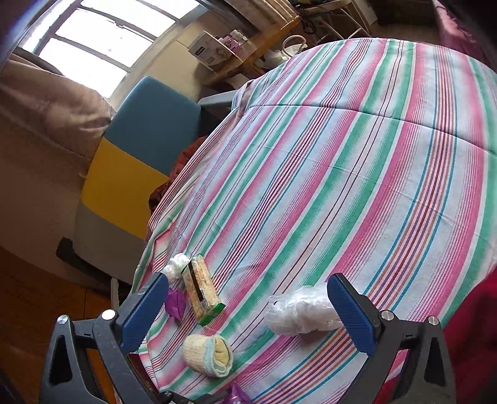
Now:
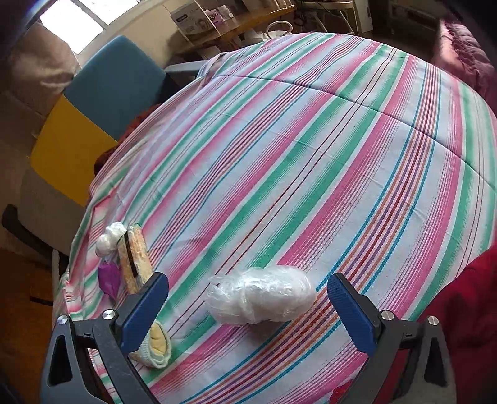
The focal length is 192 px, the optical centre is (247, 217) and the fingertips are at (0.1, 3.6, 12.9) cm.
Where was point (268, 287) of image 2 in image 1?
[314, 302]
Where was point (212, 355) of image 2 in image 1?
[269, 364]
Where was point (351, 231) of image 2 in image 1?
[386, 245]
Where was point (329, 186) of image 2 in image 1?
[365, 206]
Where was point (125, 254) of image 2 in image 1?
[190, 281]
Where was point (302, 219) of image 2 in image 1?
[344, 239]
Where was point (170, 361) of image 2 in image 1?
[231, 371]
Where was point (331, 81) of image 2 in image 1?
[353, 97]
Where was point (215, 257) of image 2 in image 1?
[272, 279]
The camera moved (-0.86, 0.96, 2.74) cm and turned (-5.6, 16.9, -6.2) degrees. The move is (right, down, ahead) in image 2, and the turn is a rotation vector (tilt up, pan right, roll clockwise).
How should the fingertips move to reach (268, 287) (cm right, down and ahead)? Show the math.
Match in image 1: (314, 302)
Lens distortion: too large to triangulate
Estimated depth ≈ 11.1 cm
Right of the camera ≈ 1.3 cm
Down from the camera ≈ 4.3 cm
From the fingertips = (right, down, depth) − fingertips = (1.3, 4.3, 11.1) − (0.1, 3.6, 12.9) = (1.2, 0.7, -1.8) cm
Between the fingers? yes
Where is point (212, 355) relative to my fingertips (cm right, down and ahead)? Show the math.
Match in image 1: (269, 364)
Lens distortion: too large to triangulate
Estimated depth ≈ 14.3 cm
Right of the camera ≈ -3.2 cm
Down from the camera ≈ 12.9 cm
From the fingertips = (right, down, depth) − fingertips = (-3.2, 12.9, 14.3) − (0.1, 3.6, 12.9) = (-3.3, 9.3, 1.4) cm
Between the fingers? no
